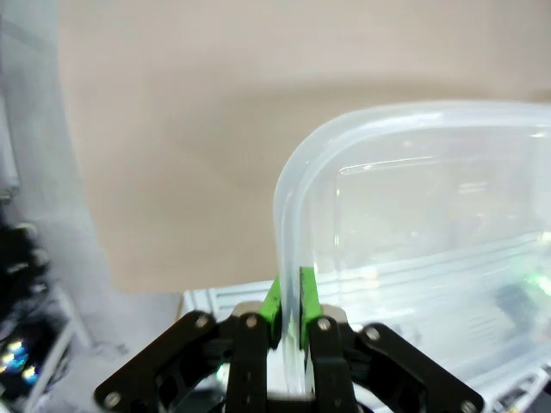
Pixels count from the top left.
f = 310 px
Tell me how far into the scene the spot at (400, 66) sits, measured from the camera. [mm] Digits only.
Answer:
291
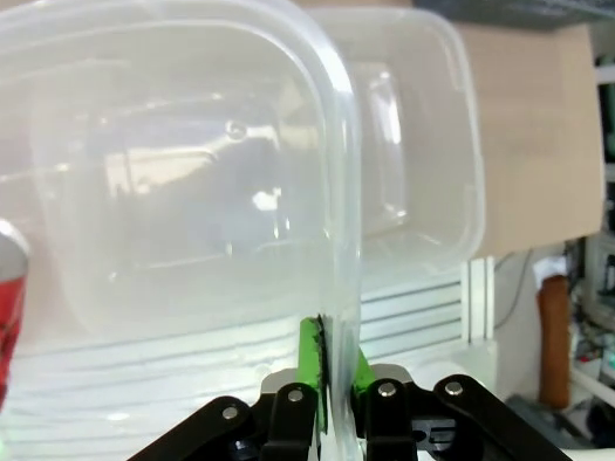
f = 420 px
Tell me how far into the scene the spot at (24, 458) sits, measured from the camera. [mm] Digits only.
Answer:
497
